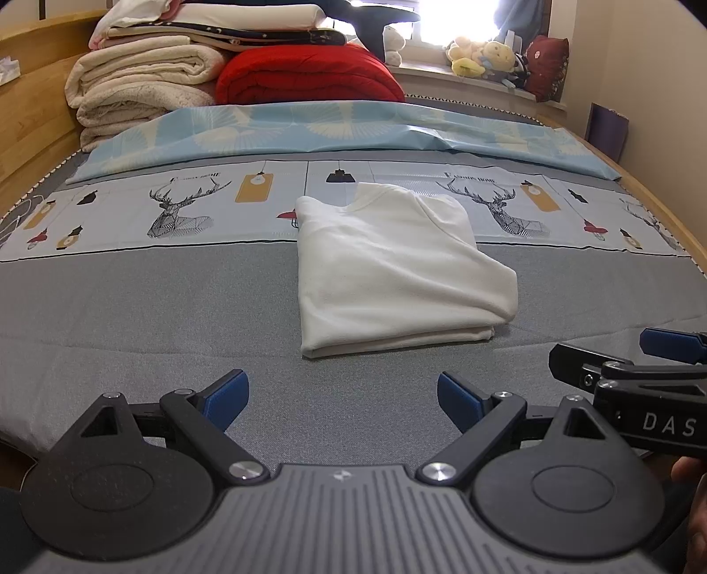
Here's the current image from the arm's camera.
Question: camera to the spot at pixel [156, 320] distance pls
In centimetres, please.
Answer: Roughly 36.2 centimetres from the viewpoint.

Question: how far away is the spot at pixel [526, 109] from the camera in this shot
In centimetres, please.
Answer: Around 130.6 centimetres.

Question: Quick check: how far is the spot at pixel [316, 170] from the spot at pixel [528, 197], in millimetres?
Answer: Best guess: 489 millimetres.

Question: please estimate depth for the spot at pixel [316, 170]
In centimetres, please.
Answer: Depth: 67.9 centimetres.

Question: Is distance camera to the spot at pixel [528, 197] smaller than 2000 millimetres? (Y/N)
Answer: Y.

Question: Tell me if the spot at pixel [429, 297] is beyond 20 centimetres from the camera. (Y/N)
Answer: Y.

